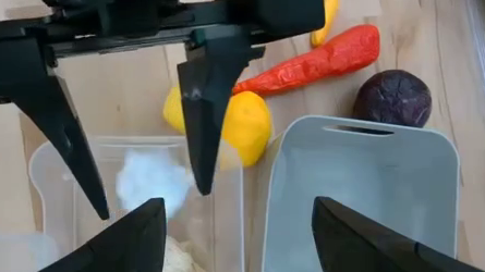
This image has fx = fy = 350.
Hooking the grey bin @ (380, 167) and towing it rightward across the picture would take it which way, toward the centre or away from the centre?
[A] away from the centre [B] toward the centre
[A] away from the centre
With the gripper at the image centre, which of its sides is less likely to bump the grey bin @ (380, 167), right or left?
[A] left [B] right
[A] left
